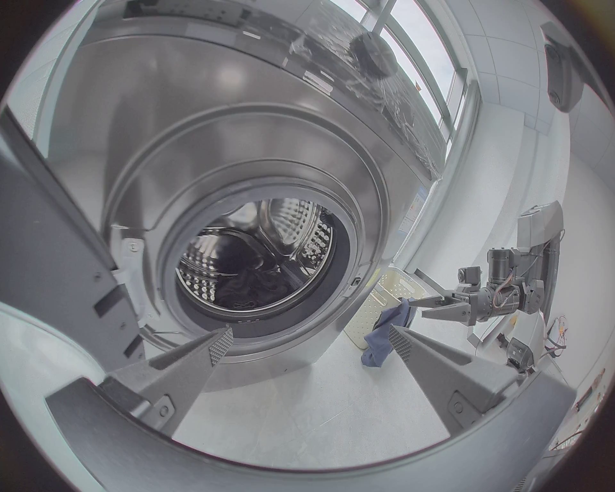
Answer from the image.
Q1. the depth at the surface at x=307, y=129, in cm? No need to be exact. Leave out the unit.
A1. 15

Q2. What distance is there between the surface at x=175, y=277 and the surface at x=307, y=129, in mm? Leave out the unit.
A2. 218

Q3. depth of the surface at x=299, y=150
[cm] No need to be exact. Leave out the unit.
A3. 16

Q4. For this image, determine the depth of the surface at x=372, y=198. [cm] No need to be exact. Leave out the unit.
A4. 24

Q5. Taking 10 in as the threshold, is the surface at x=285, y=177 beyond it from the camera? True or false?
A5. false

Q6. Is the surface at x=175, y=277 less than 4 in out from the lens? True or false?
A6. false

